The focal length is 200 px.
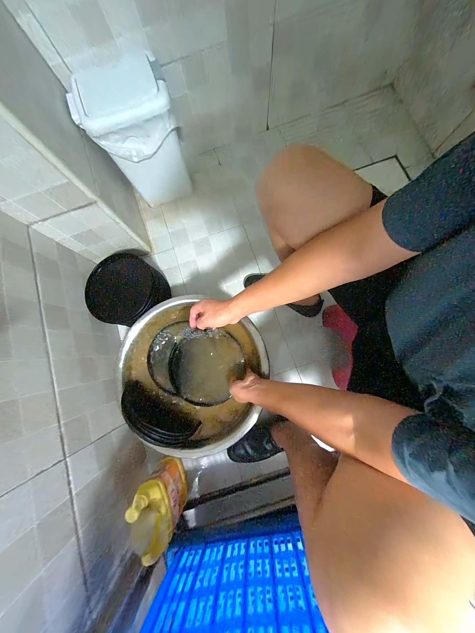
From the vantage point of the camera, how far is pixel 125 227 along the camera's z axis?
67.5 cm

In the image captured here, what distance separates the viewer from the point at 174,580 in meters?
0.41

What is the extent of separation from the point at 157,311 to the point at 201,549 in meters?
0.60

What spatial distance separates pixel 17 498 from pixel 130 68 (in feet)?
3.49

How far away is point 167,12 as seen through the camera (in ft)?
1.62

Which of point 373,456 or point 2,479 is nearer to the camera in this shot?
point 373,456

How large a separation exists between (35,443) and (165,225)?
752mm

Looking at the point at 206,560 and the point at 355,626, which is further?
the point at 206,560

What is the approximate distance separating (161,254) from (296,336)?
631 millimetres

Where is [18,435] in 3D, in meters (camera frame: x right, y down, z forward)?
(-0.431, 0.234, 0.400)

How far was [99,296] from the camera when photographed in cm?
66.1

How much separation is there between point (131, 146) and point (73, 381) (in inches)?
27.54

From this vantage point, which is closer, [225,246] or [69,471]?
[69,471]

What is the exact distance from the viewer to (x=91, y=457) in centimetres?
50.5

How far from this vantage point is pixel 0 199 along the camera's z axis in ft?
1.57

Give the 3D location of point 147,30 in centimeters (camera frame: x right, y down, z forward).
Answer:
(-24.2, -76.8, 54.6)

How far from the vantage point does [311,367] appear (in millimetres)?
707

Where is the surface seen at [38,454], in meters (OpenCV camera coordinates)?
(-0.400, 0.276, 0.408)

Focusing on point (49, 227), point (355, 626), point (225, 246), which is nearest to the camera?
point (355, 626)

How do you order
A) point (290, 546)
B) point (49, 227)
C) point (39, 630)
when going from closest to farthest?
point (39, 630) → point (290, 546) → point (49, 227)

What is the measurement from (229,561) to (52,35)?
4.292 ft

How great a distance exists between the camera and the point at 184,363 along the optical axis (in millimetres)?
632

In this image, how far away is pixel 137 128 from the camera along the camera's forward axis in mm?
575
